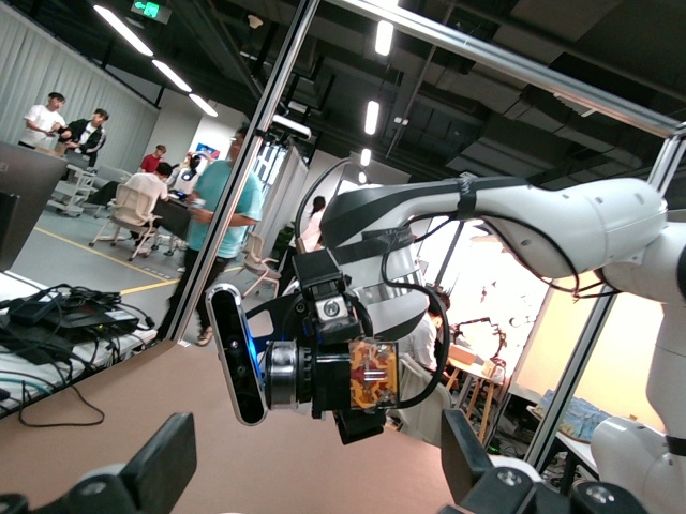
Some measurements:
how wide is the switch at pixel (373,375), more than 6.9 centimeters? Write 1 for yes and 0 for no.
0

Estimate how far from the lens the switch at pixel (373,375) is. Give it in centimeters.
33.0 centimeters.

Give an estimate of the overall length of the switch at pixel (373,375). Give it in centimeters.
5.3 centimeters.

